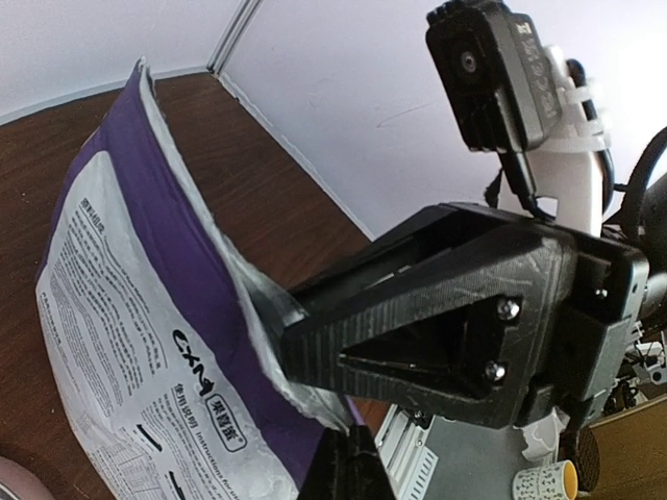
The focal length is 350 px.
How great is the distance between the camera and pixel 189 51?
0.582 m

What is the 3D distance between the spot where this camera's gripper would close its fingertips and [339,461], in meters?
0.021

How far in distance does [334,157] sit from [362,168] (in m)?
0.064

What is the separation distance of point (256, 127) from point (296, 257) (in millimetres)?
295

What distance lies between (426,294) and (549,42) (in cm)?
57.4

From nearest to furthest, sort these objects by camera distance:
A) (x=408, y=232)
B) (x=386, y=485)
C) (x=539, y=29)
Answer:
(x=386, y=485)
(x=408, y=232)
(x=539, y=29)

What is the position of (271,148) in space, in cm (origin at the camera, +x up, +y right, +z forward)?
(21.7, -13.7, 64.4)

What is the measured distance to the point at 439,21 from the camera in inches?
3.90

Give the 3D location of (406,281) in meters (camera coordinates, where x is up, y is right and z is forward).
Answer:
(-0.006, 0.018, 0.094)

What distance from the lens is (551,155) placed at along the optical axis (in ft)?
0.349

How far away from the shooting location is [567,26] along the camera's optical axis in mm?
388

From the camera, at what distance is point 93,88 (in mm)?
443

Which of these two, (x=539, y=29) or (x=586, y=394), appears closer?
(x=586, y=394)

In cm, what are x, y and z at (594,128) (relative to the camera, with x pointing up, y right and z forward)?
(4.4, 8.4, 9.0)

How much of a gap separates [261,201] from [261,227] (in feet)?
0.177

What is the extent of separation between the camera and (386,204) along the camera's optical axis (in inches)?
27.66

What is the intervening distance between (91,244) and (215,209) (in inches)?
14.33

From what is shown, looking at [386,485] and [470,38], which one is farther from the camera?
[470,38]

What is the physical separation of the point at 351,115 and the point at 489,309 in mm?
617

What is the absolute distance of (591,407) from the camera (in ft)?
0.291

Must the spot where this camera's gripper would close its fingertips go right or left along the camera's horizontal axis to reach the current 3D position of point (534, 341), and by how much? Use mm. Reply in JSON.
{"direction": "right", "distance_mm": 57}

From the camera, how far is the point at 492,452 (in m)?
0.582

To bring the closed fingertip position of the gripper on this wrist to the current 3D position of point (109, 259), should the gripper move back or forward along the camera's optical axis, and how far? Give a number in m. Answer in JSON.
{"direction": "forward", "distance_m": 0.044}

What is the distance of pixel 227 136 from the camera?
1.914ft

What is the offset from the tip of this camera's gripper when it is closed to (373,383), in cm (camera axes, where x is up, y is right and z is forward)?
(1.8, 0.8, 0.4)

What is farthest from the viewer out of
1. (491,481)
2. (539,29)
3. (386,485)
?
(491,481)

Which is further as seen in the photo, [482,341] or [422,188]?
[422,188]
